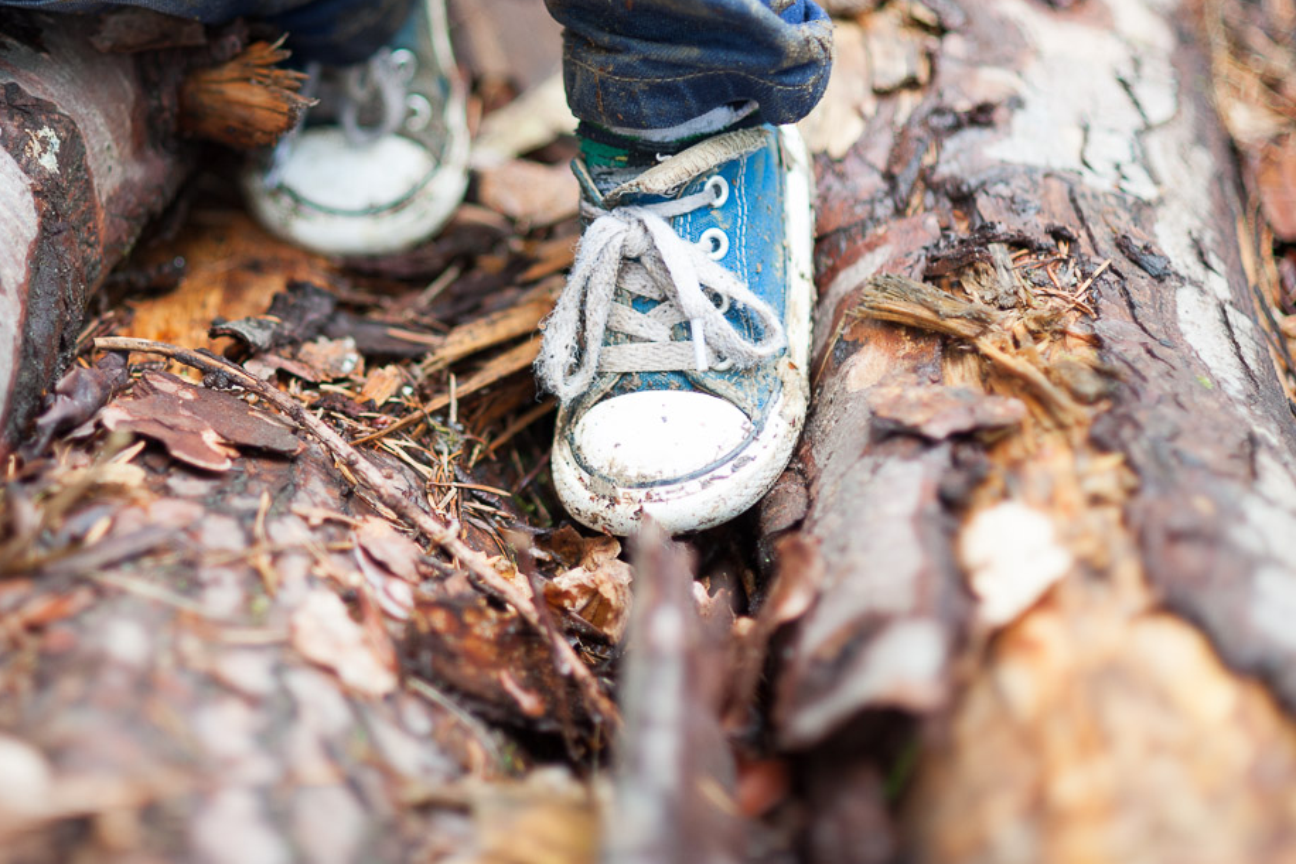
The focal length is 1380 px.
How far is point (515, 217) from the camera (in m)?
0.492
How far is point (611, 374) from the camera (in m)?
0.380
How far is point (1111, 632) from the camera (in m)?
0.264
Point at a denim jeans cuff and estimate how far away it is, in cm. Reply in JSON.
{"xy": [682, 91], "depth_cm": 37.2}
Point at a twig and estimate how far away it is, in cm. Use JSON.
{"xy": [395, 502], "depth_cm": 33.8}
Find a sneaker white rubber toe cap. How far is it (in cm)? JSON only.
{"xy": [671, 458], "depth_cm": 35.7}
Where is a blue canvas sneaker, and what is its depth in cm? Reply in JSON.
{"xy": [377, 125], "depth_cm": 49.4}
